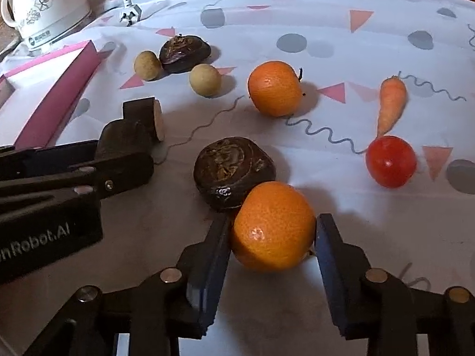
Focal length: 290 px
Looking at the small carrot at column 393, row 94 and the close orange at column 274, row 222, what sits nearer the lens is the close orange.
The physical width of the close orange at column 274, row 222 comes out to 32 millimeters.
